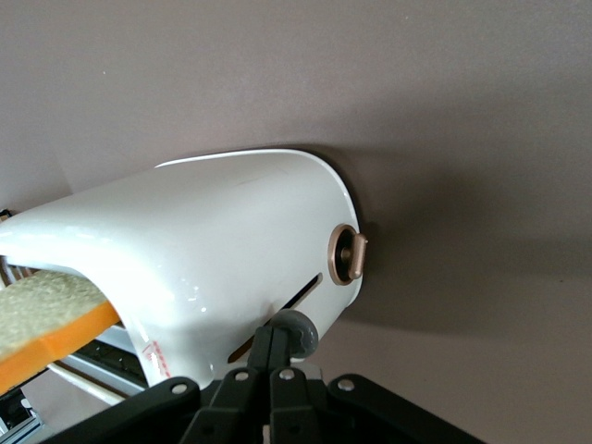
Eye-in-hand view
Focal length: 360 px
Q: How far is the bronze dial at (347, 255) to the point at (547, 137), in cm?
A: distance from the bronze dial at (347, 255) to the point at (547, 137) is roughly 13 cm
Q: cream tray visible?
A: no
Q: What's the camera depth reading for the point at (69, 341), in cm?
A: The photo places the point at (69, 341) at a depth of 16 cm.
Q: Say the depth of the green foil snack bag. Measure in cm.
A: This photo doesn't show any green foil snack bag.
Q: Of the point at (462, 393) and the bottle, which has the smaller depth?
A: This image doesn't seem to have a bottle in it.
